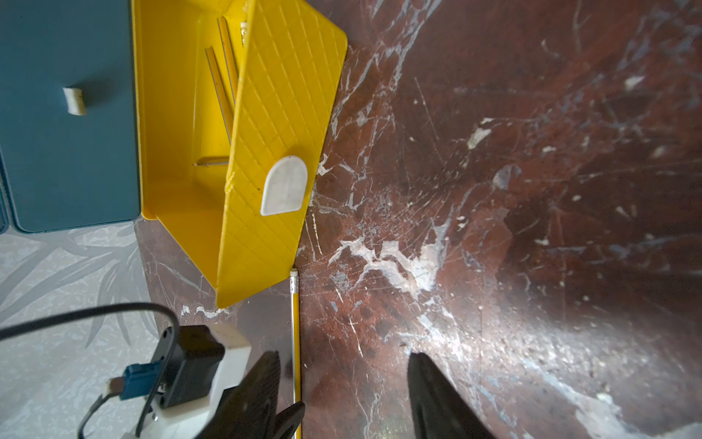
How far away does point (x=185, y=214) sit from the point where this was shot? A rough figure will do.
About 26 cm.

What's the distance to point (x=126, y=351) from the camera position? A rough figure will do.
The depth is 57 cm.

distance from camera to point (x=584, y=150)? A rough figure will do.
That's 10 cm.

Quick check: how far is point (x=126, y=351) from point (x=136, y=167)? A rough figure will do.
Around 57 cm, point to point.

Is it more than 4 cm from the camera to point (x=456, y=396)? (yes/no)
Yes.

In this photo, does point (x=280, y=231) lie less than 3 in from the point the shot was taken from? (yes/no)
No.

